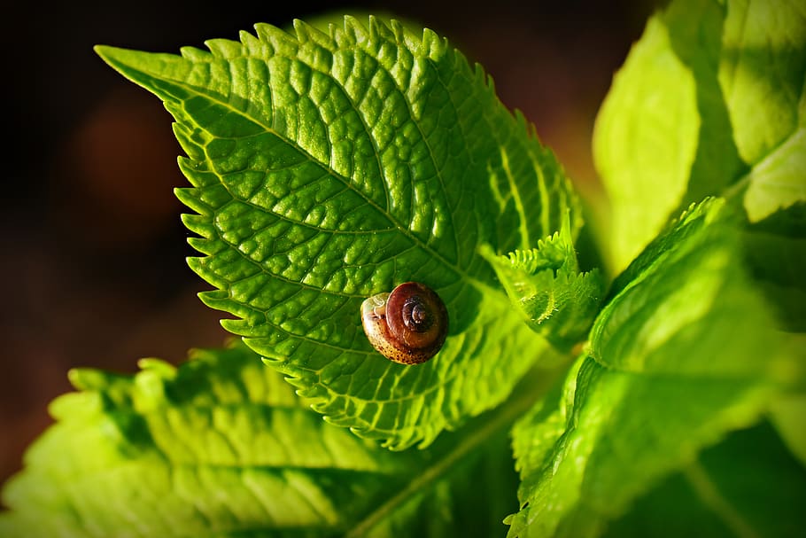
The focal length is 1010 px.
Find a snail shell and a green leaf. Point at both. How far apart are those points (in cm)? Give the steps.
Snail shell: pixel (406, 323), depth ≈ 15.4 cm
Green leaf: pixel (359, 209), depth ≈ 15.8 cm
Difference in the image plane ≈ 1.9 cm
Depth difference = 15.8 - 15.4 = 0.4 cm
Straight-line distance = sqrt(difference in the image plane^2 + depth difference^2) = sqrt(1.9^2 + 0.4^2) = 1.9 cm
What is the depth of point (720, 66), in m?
0.182
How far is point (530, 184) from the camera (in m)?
0.173
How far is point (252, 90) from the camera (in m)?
0.148
